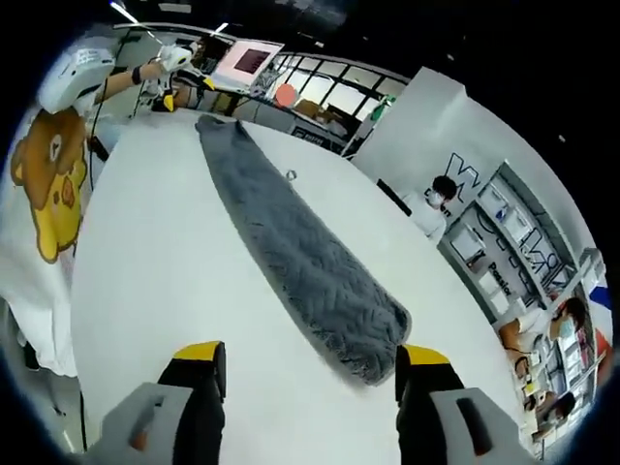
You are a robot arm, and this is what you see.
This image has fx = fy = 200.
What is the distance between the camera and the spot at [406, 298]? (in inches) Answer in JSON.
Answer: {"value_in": 14.8}
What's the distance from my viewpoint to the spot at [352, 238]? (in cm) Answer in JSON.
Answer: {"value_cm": 42.9}
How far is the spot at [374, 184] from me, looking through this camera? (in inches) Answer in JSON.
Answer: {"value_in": 44.1}
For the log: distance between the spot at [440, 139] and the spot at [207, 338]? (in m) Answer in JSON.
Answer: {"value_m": 2.909}
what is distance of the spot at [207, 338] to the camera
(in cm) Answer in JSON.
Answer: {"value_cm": 15.0}
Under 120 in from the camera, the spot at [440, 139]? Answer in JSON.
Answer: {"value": true}
